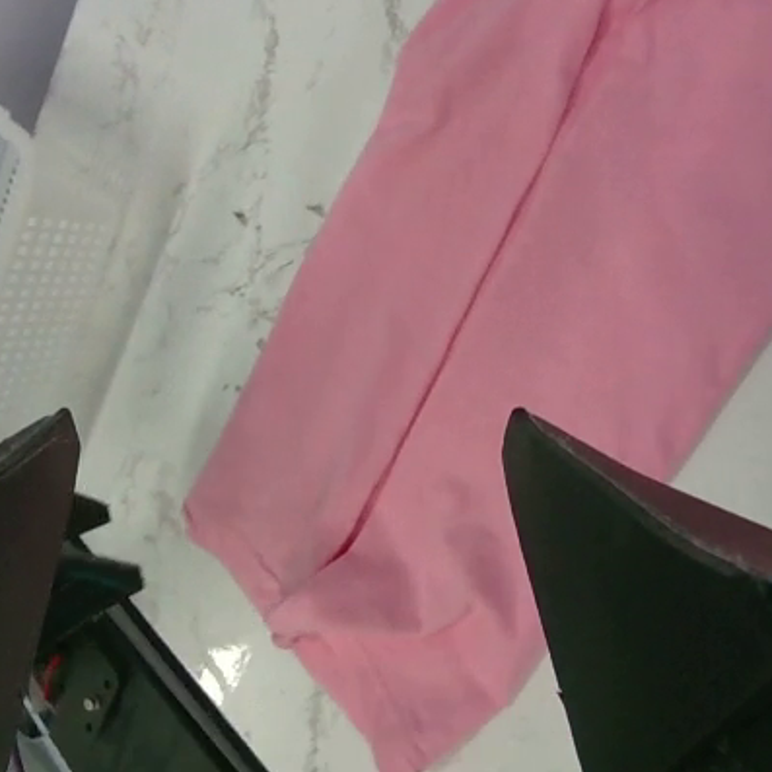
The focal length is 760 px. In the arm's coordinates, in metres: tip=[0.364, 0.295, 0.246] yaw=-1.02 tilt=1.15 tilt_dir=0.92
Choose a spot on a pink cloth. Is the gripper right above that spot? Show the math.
Pink cloth: pixel (658, 92)
Where the gripper would land: (638, 437)
Error right in the picture ≈ 0.021 m
Error up in the picture ≈ 0.153 m
Picture right, in the arm's axes = (cos(yaw), sin(yaw)) = (cos(-1.02), sin(-1.02)) = (0.523, -0.852)
Picture up, in the arm's axes = (-sin(yaw), cos(yaw)) = (0.852, 0.523)
Move = error right × picture right + error up × picture up = 0.021 × (0.523, -0.852) + 0.153 × (0.852, 0.523) = (0.141, 0.062) m
New position = tip + move = (0.364, 0.295) + (0.141, 0.062) = (0.505, 0.357) m
Distance to move = √(0.141² + 0.062²) = 0.154 m
Lined up (within 0.02 m)? 0.154 ≥ 0.02, so no
